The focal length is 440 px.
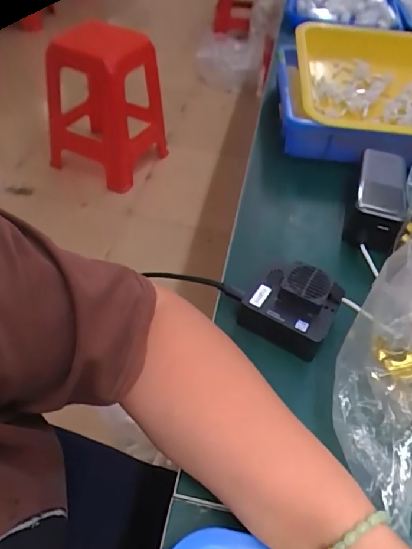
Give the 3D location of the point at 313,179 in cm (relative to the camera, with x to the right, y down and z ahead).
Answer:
(14.2, -12.6, 57.6)

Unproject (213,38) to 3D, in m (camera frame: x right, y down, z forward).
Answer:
(0.040, -1.292, 2.388)

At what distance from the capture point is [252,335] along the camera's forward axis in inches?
16.04

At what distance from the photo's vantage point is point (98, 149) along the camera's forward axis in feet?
5.459

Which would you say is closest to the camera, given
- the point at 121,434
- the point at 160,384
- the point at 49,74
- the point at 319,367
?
the point at 160,384

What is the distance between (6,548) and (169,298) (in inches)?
7.43

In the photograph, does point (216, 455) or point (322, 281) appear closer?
point (216, 455)

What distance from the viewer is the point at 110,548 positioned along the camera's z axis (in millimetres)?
527

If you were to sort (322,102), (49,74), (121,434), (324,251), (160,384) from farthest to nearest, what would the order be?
1. (49,74)
2. (121,434)
3. (322,102)
4. (324,251)
5. (160,384)

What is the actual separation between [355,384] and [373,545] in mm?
122

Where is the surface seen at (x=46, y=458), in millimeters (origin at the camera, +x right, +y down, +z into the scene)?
(-112, 130, 307)

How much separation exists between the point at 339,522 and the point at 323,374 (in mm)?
164

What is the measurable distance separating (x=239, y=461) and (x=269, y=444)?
0.021 meters

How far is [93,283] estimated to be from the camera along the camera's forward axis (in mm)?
290

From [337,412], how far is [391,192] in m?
0.277

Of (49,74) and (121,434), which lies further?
(49,74)

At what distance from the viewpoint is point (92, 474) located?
55.1cm

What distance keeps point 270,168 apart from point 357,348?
0.340 m

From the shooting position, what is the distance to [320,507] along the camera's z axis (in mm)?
235

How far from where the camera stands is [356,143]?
0.568 metres

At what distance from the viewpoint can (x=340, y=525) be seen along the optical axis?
0.228 m

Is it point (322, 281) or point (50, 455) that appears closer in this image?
point (50, 455)

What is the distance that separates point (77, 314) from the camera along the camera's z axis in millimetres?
270
